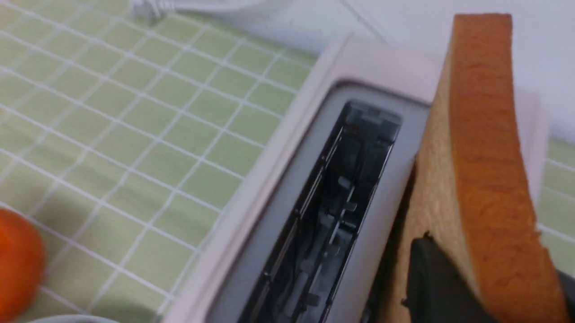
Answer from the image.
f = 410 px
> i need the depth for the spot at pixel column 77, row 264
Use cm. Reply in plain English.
Looking through the camera, the spot at pixel column 77, row 264 is about 36.1 centimetres away.
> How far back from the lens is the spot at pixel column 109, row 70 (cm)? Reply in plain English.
The estimated depth of the spot at pixel column 109, row 70 from the camera is 50.5 centimetres.
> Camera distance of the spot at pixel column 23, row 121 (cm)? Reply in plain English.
The depth of the spot at pixel column 23, row 121 is 46.3 centimetres.
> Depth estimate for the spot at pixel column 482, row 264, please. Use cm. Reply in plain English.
The spot at pixel column 482, row 264 appears at a camera distance of 7.9 centimetres.
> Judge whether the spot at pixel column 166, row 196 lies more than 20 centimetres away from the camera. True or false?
true
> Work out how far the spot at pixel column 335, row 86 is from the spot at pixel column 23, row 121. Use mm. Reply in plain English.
The straight-line distance between the spot at pixel column 335, row 86 and the spot at pixel column 23, row 121 is 404 millimetres.
